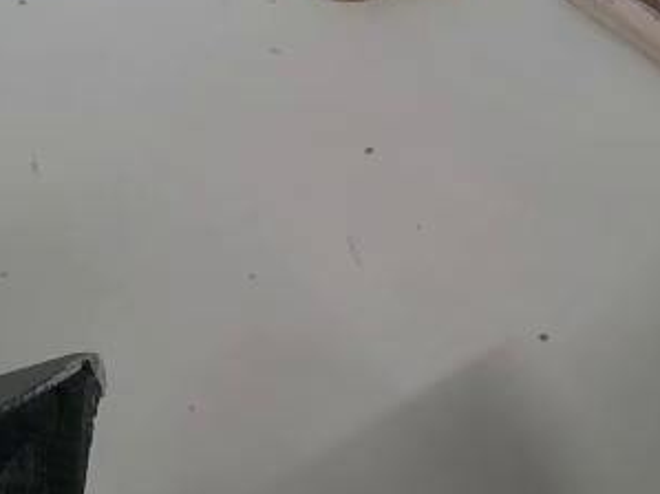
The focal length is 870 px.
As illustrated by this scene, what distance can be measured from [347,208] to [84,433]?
0.073m

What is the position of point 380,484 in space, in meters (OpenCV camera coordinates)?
(0.007, 0.034, 0.121)

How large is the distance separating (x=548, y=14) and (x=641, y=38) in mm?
22

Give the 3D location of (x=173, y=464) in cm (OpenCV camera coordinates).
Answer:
(-2.2, 3.0, 11.8)

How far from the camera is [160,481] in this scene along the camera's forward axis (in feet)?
0.381

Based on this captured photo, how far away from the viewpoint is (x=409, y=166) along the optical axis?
0.544 feet

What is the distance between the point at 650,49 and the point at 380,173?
0.276 feet

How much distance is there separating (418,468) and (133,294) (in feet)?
0.168

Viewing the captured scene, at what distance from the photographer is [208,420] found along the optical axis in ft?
0.406

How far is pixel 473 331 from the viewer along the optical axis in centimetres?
14.2

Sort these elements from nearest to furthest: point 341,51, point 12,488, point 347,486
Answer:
point 12,488
point 347,486
point 341,51

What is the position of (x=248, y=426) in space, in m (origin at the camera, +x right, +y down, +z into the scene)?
(-0.012, 0.026, 0.124)

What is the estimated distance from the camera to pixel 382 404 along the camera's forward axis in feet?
0.426

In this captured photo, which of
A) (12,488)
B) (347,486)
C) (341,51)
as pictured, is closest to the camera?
(12,488)

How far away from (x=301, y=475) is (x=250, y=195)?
0.054 metres

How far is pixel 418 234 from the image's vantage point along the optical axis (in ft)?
0.506

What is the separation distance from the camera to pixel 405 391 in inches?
5.20

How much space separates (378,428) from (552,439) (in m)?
0.027

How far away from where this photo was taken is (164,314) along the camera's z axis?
13.4 cm

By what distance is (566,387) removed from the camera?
0.451 feet

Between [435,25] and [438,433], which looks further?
[435,25]
